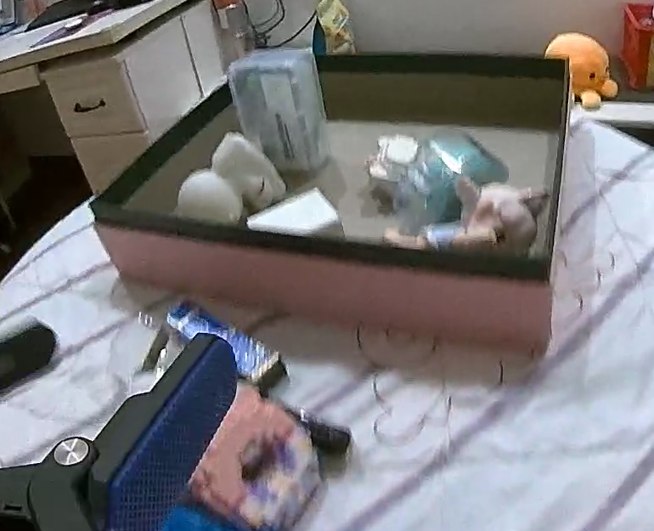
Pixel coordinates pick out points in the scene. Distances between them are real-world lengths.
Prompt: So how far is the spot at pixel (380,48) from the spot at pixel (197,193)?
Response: 122.6 cm

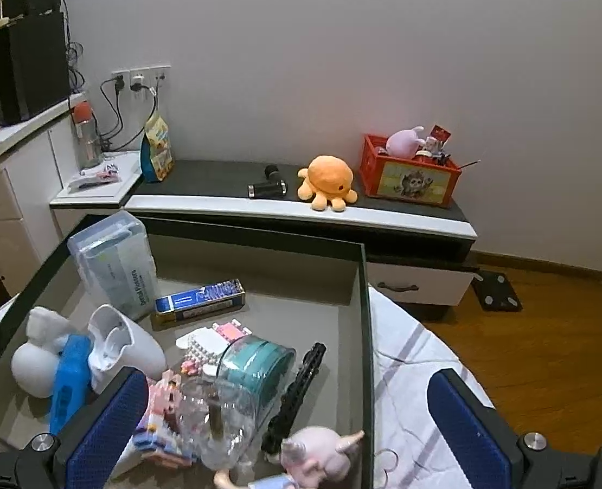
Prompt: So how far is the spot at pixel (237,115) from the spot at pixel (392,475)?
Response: 121.6 cm

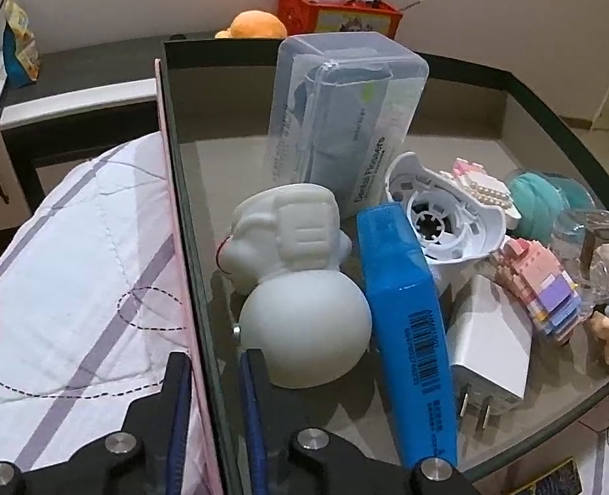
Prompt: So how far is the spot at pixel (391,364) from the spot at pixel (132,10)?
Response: 118.2 cm

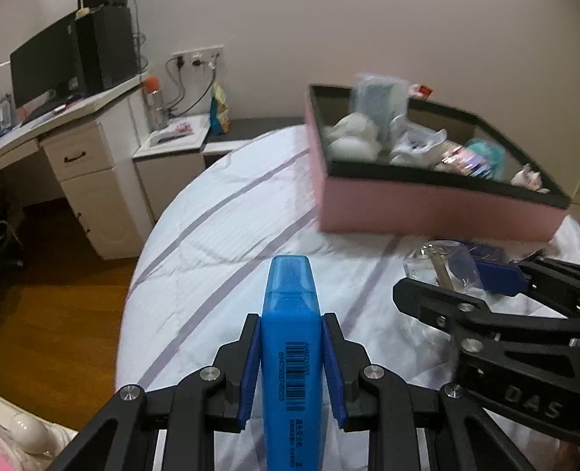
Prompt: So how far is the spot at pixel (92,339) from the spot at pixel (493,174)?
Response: 124.2 cm

